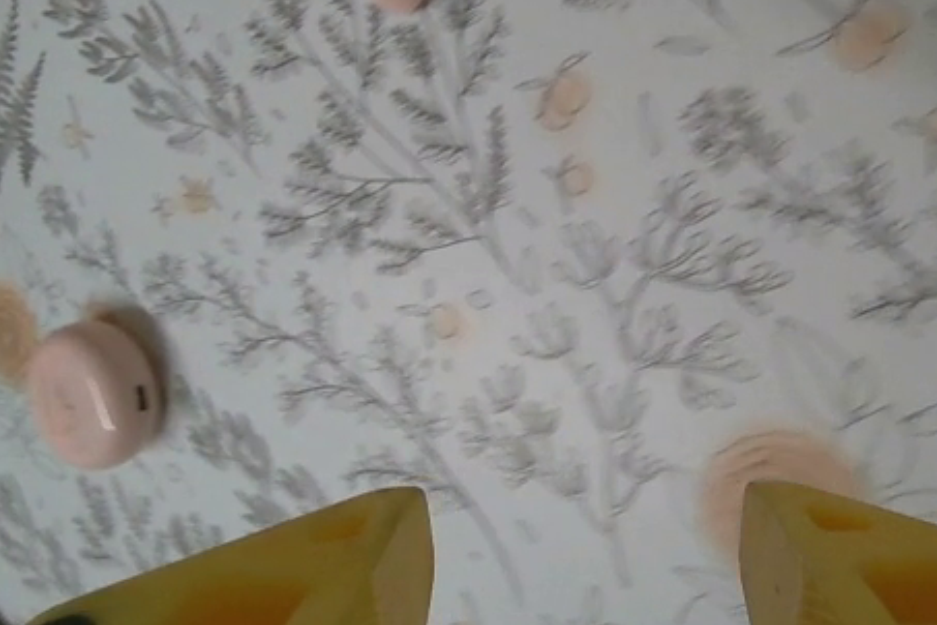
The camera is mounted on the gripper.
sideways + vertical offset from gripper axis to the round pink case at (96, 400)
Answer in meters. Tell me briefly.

Go 0.152m left and 0.088m down.

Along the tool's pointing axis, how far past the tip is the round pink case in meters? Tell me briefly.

0.136m from the fingertips.

